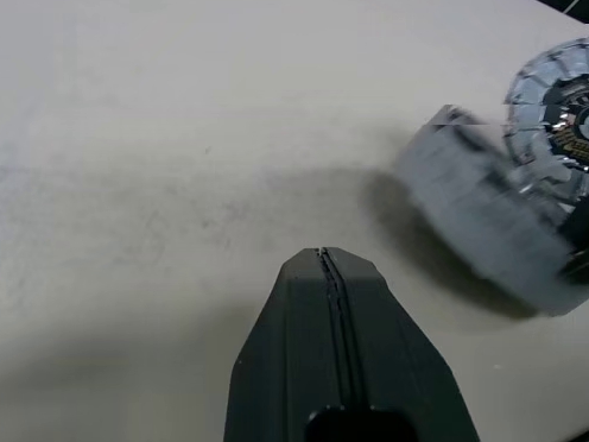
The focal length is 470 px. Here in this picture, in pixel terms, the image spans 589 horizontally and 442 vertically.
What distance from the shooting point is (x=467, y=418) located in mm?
60

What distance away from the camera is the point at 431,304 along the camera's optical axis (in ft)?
0.575

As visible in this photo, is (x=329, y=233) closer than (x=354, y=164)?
Yes

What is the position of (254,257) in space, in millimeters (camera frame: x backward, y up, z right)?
(-169, -13, -14)

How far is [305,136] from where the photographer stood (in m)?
0.239

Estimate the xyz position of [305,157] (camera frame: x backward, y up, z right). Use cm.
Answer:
(-22.5, 3.0, 0.5)

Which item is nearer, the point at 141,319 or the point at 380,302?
the point at 380,302

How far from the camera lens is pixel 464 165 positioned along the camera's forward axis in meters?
0.174

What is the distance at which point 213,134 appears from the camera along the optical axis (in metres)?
0.218

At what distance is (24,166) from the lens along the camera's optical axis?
0.170 metres

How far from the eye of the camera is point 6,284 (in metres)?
0.134

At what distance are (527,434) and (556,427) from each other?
0.013 meters

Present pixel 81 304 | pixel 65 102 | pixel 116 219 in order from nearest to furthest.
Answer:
pixel 81 304
pixel 116 219
pixel 65 102

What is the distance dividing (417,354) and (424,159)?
133 millimetres

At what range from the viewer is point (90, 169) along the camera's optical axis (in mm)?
179

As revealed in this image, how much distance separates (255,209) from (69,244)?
0.071 m

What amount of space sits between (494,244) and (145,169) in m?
0.136

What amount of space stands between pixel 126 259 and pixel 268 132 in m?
0.107

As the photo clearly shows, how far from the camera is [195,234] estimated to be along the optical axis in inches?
6.66

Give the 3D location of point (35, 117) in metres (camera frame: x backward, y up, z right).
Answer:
(-0.192, 0.044, -0.109)

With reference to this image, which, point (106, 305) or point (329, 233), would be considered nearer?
point (106, 305)

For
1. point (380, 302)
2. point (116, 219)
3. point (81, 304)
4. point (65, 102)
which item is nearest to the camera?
point (380, 302)

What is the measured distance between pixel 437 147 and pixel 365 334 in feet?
0.439
